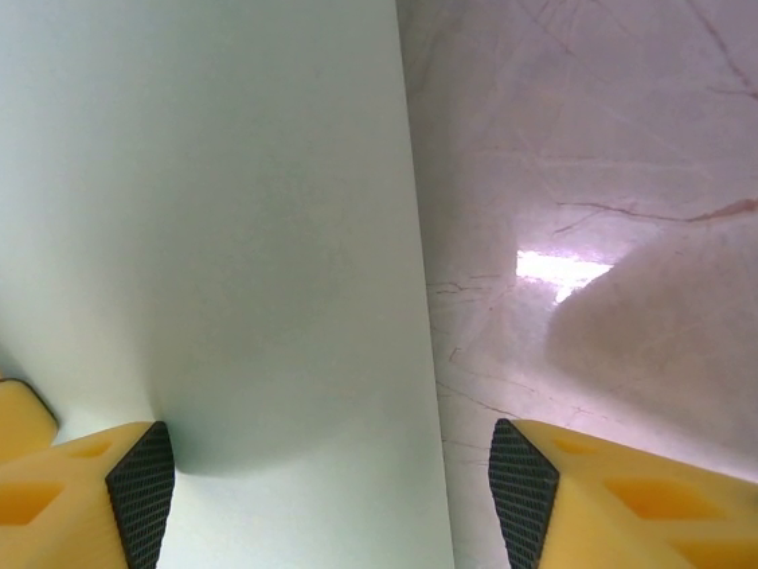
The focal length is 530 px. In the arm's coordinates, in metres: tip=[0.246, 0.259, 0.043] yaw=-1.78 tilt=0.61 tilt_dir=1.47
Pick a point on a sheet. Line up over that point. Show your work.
Sheet: at (194, 193)
Going straight down, the gripper lands at: (384, 382)
Offset right in the image ≈ -0.029 m
Offset up in the image ≈ 0.040 m
Image right, in the arm's axes = (cos(yaw), sin(yaw)) = (cos(-1.78), sin(-1.78)) = (-0.208, -0.978)
Image up, in the arm's axes = (-sin(yaw), cos(yaw)) = (0.978, -0.208)
Move = offset right × image right + offset up × image up = -0.029 × (-0.208, -0.978) + 0.040 × (0.978, -0.208) = (0.045, 0.020) m
New position = tip + move = (0.246, 0.259) + (0.045, 0.020) = (0.291, 0.279) m
Length of the move = √(0.045² + 0.020²) = 0.049 m
Lined up already (within 0.02 m)? 0.049 ≥ 0.02, so no
